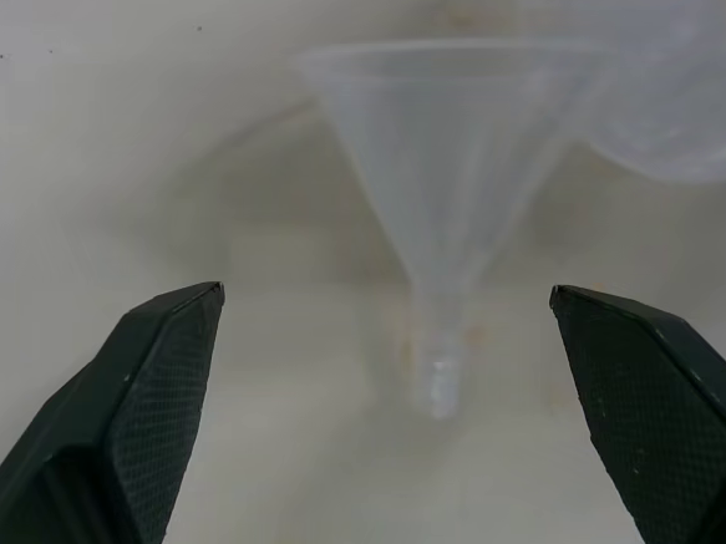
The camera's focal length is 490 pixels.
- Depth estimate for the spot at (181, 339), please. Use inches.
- About 3.0 inches.
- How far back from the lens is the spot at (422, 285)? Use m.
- About 0.115 meters.
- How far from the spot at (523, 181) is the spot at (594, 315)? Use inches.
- About 1.3 inches.
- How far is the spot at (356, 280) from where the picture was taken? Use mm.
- About 118 millimeters.
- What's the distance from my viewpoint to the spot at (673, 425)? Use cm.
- About 6.7 centimeters.
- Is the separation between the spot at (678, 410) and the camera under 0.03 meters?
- No.
